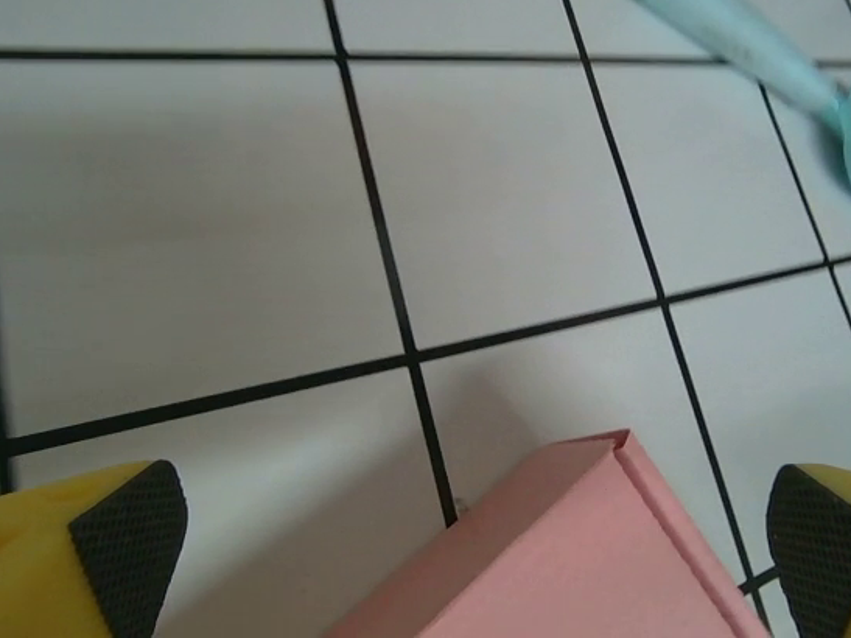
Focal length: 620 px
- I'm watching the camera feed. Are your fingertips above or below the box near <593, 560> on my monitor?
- Above.
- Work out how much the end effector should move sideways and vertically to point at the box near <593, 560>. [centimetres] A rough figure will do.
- Right by 3 cm; down by 5 cm.
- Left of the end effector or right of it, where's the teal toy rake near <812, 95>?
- Right.
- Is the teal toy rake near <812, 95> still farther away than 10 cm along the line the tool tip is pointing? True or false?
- True.
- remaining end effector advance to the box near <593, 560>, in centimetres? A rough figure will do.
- Approximately 3 cm.
